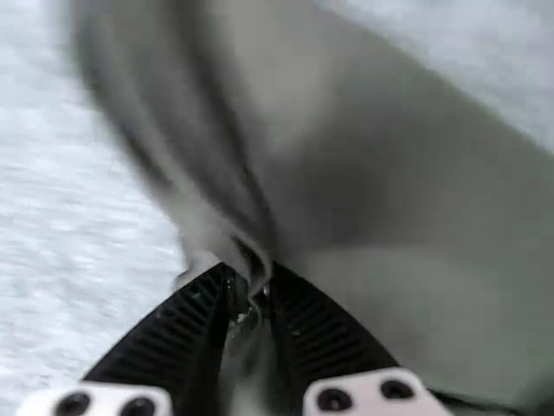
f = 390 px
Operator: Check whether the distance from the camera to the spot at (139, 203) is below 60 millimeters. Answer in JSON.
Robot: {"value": false}
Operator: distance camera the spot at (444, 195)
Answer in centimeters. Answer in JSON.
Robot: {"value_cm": 12.3}
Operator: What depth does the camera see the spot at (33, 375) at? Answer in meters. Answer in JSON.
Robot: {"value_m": 0.184}
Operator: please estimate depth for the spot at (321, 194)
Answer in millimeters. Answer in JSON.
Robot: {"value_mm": 122}
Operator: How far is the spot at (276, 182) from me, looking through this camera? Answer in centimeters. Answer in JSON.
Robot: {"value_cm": 12.0}
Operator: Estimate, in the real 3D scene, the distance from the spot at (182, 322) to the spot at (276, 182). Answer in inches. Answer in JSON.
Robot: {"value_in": 1.9}
